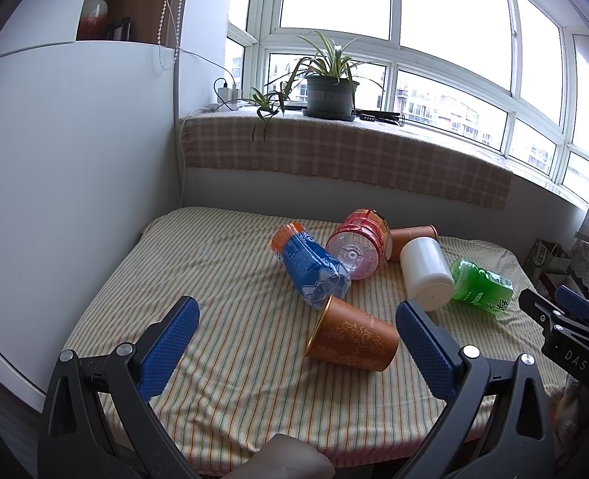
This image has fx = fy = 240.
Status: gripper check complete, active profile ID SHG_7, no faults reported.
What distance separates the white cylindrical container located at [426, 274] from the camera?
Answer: 0.277 meters
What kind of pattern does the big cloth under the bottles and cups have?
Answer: Thin stripes
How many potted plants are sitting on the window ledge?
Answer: Just one
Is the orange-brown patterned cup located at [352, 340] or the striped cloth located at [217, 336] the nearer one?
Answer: the orange-brown patterned cup
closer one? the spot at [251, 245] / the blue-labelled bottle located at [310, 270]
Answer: the blue-labelled bottle located at [310, 270]
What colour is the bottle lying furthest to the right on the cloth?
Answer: The bottle furthest to the right is green.
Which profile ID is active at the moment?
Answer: SHG_7
